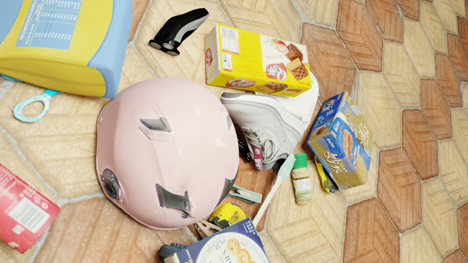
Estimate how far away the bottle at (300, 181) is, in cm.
75.5
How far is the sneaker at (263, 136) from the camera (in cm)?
66.2
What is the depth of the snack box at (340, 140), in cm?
82.9
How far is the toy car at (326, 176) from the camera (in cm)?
81.8
